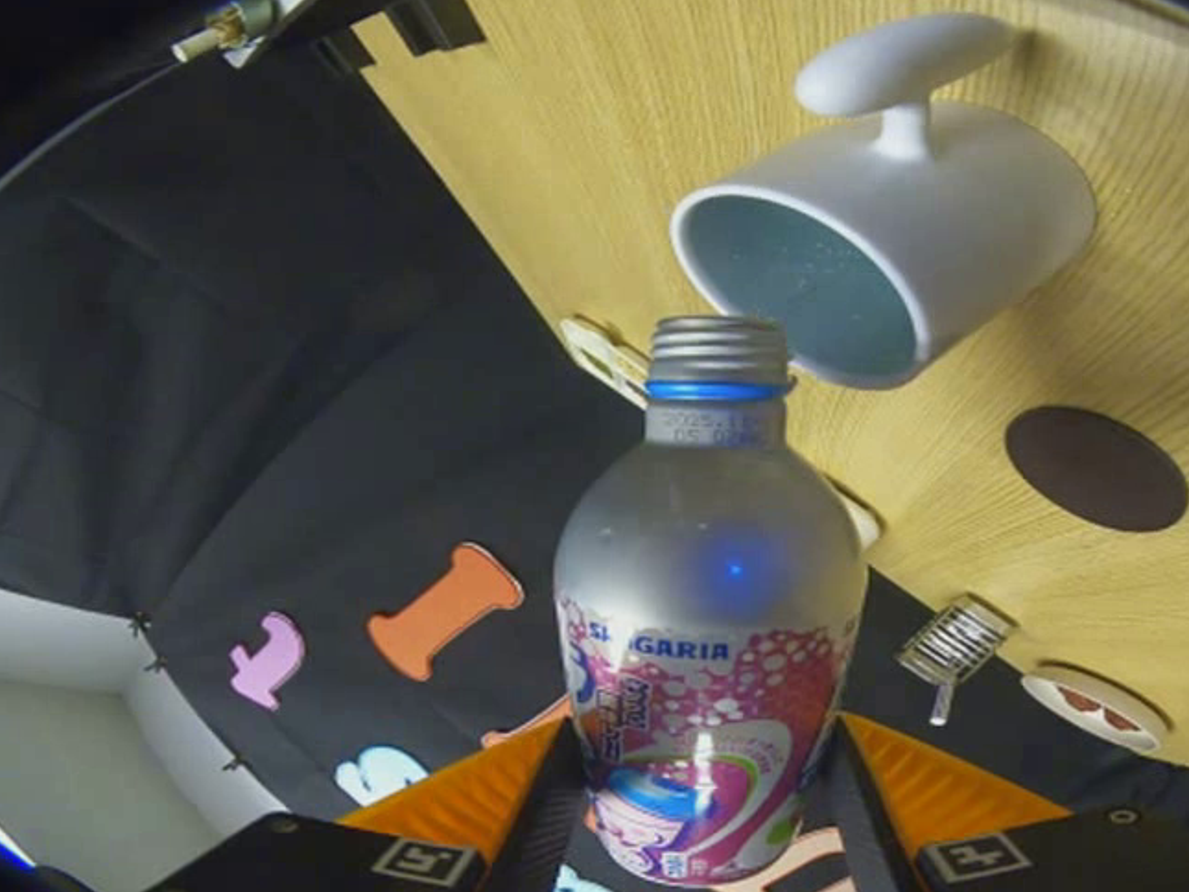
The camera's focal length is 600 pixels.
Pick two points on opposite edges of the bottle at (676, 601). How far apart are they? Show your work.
Actual span ≈ 5.3 cm
Edge pixels: (557, 601), (861, 601)
Apparent span = 861 - 557 = 304 px
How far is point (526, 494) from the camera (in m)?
0.700
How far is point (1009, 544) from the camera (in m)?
0.314
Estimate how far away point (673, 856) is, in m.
0.114
